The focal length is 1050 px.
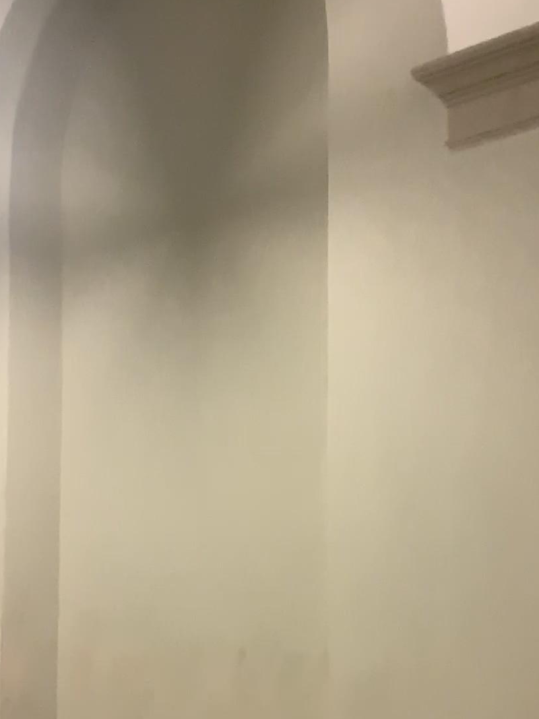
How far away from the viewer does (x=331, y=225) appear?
342cm

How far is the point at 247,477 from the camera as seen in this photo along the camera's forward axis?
3960mm

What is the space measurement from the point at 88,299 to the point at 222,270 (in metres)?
0.83

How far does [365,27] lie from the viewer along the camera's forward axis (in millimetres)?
3463

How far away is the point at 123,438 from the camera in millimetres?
4505

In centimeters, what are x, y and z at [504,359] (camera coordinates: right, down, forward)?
(67, 0, 297)

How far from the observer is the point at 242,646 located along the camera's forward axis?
152 inches

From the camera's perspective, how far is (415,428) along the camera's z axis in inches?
123

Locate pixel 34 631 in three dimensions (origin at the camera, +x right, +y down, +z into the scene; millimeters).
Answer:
(-1028, 1187, 4522)

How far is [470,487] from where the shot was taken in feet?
9.80

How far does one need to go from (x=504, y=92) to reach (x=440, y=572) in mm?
1390

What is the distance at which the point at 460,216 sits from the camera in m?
3.13

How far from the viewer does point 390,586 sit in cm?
312

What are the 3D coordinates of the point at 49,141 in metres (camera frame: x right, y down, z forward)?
(-1.00, -0.99, 4.91)

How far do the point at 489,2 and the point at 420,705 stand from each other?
206 cm

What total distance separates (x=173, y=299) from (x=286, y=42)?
3.60 ft
